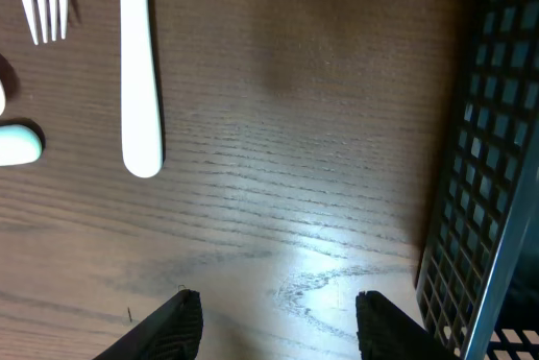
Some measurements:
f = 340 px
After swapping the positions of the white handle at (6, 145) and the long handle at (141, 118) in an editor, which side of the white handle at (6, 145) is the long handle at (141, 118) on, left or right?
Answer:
left
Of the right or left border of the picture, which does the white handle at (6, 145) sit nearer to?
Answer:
left
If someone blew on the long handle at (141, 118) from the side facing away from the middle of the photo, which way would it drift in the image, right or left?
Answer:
right
